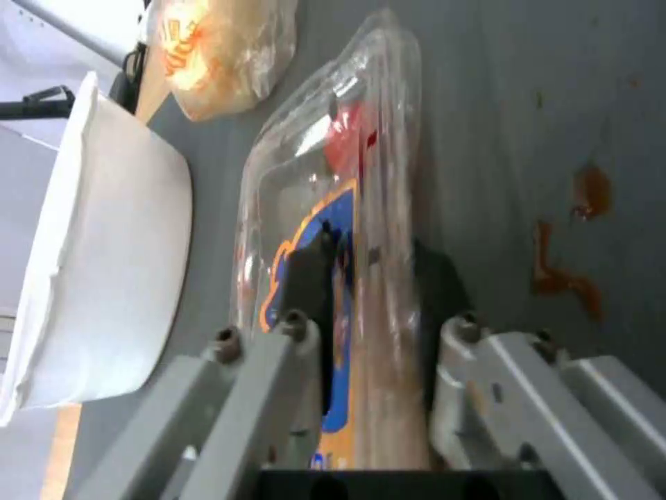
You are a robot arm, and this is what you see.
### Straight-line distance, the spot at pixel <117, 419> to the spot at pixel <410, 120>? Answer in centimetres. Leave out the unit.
36.1

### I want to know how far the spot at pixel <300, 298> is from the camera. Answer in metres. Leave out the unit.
0.100

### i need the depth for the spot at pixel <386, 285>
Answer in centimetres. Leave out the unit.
12.0

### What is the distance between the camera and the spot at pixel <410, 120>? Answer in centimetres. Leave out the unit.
13.7

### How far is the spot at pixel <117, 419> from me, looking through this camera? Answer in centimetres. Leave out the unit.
33.6

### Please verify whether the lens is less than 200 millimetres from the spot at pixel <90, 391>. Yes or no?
No.

